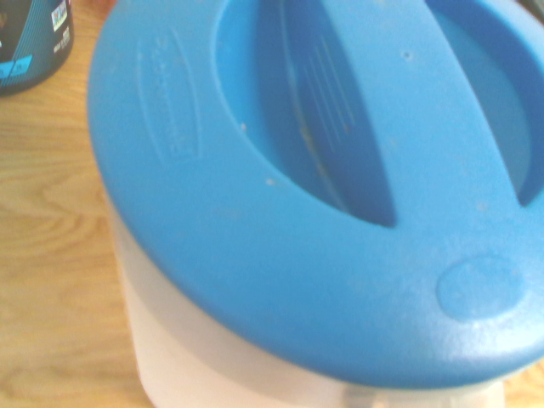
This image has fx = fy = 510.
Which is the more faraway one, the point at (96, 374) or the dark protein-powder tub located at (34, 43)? The dark protein-powder tub located at (34, 43) is more distant.
